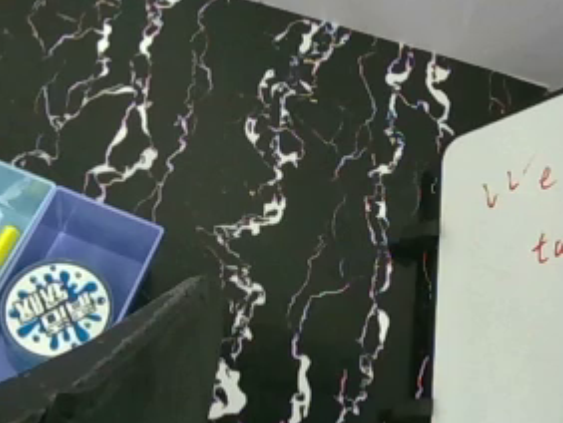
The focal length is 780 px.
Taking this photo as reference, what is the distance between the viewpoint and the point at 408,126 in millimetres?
699

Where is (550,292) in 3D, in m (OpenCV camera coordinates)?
(0.185, 0.056, 0.522)

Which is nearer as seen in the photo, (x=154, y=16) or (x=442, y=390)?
(x=442, y=390)

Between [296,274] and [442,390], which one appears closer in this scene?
[442,390]

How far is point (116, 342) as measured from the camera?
0.115 m

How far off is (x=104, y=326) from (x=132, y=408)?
0.406 m

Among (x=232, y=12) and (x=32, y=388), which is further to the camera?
(x=232, y=12)

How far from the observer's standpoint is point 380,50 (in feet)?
2.397

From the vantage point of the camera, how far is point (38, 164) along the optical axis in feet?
2.028

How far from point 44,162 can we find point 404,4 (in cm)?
33.0

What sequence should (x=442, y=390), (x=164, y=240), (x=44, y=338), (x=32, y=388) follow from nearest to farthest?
(x=32, y=388) → (x=44, y=338) → (x=442, y=390) → (x=164, y=240)

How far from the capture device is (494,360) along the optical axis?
0.537m

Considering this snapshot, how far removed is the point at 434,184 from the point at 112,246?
275 millimetres

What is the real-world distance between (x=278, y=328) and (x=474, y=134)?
0.229 meters

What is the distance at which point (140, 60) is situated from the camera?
67.4cm

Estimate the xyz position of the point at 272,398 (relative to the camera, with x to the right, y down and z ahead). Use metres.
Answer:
(-0.005, 0.134, 0.574)

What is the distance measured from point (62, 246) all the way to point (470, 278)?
0.297 meters

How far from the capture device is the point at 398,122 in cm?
70.0

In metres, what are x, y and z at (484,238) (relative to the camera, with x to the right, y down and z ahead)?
(0.157, 0.021, 0.591)

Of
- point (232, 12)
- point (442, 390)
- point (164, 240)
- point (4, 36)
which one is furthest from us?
point (232, 12)

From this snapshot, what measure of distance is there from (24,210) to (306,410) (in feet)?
0.795

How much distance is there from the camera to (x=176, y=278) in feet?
1.966

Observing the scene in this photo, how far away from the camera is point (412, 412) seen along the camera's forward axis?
0.558 m
